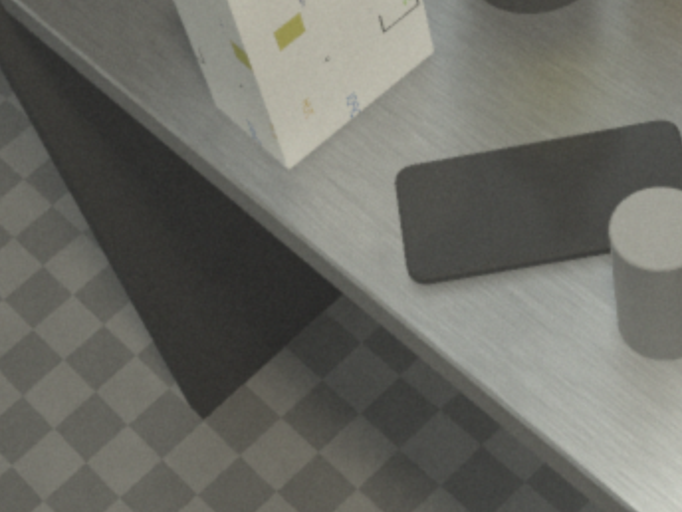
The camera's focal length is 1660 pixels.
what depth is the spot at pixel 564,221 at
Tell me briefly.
Around 32.0 inches.
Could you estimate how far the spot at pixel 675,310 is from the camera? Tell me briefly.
That's 28.9 inches.
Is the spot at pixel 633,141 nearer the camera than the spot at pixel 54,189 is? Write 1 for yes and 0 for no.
1
